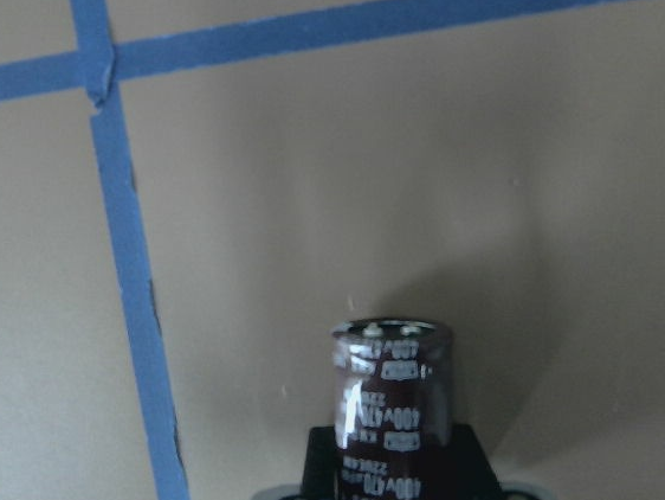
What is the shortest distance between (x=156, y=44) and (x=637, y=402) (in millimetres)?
162

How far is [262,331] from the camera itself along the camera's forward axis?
0.15m

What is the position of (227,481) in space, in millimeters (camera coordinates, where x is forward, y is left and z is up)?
(159, 31, -68)

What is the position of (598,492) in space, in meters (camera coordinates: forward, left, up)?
(0.149, -0.074, -0.067)

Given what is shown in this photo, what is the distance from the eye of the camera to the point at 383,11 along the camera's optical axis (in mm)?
144

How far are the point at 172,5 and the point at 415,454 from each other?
13.1cm

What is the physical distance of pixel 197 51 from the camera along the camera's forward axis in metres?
0.15

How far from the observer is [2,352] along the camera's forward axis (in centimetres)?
16.3

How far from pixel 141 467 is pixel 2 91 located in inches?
4.49

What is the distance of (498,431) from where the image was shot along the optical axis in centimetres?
15.0

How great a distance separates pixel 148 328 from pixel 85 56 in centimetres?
7.7

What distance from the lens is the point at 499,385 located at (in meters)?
0.15

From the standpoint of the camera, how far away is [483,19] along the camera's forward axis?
14.1 cm

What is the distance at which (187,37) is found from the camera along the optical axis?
0.490 ft

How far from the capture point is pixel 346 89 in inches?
5.76

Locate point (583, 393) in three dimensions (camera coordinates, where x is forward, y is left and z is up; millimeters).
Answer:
(147, -69, -39)

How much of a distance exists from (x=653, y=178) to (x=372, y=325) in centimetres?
8.3

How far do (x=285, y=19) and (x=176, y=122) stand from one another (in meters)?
0.04
